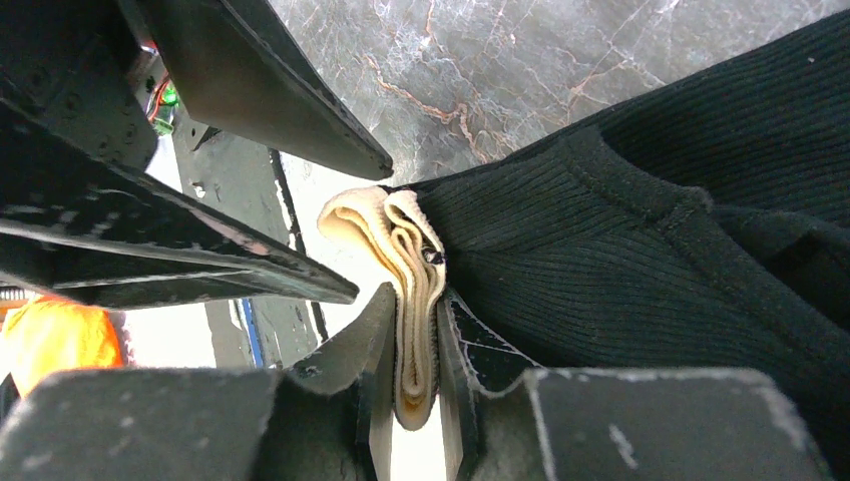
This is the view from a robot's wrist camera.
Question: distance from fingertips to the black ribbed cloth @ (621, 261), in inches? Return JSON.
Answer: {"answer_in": 3.1}

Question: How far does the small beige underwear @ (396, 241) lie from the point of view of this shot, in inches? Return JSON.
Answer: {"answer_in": 5.0}

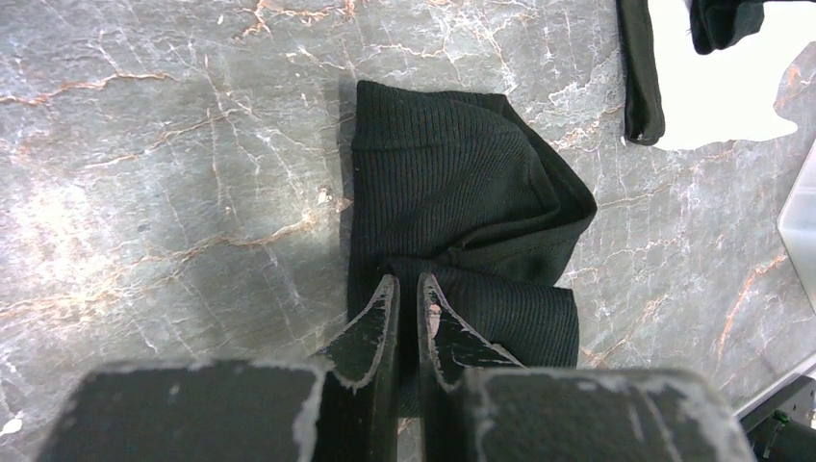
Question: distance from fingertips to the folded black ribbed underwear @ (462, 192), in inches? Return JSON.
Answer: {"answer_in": 1.7}

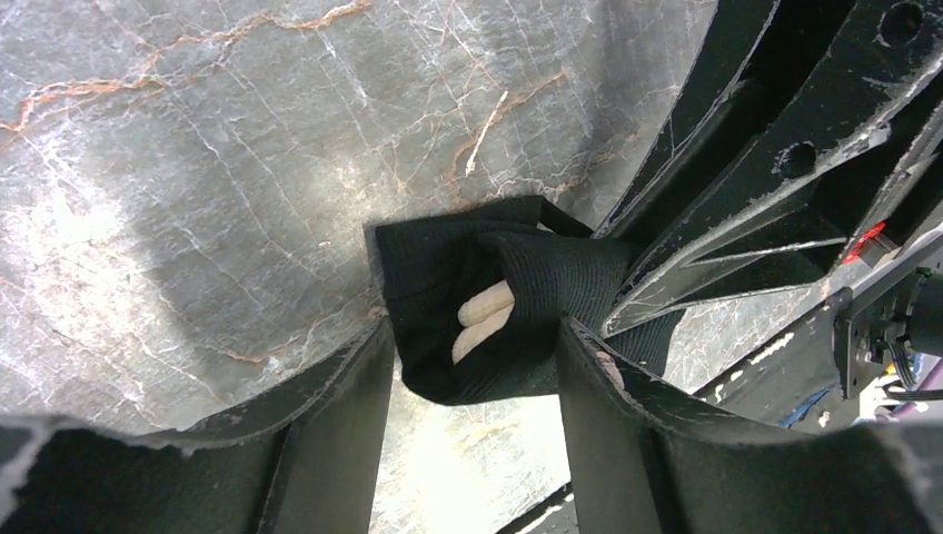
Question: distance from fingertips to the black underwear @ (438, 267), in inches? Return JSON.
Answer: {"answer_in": 1.0}

